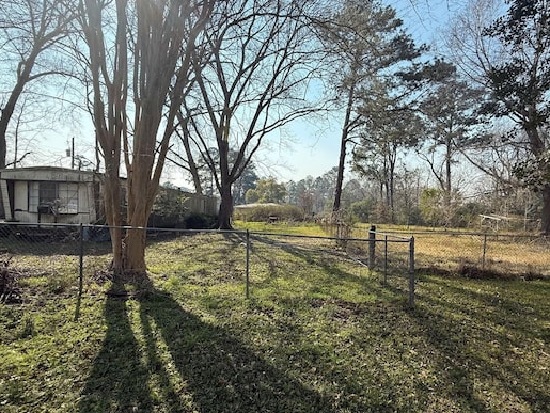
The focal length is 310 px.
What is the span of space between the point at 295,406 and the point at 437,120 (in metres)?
14.1

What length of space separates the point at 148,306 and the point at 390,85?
14216mm

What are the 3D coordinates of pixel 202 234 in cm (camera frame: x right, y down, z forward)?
(-305, 123, 1340)

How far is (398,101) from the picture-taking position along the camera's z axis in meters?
14.6

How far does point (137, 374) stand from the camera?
277 cm

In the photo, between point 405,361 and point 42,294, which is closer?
point 405,361

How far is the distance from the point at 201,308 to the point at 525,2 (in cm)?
604

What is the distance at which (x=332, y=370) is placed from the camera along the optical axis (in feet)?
9.35

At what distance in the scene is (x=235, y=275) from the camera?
6273 mm

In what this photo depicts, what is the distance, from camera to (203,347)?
3298 mm

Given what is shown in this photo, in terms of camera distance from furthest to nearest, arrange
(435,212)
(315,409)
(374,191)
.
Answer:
1. (374,191)
2. (435,212)
3. (315,409)

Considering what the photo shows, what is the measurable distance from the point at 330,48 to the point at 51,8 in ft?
17.0

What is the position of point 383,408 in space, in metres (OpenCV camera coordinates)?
(0.87, 1.61, 2.32)

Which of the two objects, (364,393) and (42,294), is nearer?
(364,393)

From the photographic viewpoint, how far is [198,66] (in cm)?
626

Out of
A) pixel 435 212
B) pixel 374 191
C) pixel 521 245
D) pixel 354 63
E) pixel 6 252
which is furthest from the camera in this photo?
pixel 374 191

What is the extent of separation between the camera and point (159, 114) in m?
5.49

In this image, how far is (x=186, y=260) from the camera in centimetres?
760

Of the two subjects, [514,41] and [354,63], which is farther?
[354,63]

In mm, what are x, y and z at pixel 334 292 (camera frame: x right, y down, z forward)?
(1061, 1525, 5265)

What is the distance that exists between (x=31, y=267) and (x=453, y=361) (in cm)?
739

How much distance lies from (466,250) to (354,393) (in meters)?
9.38

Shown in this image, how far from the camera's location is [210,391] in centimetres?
255
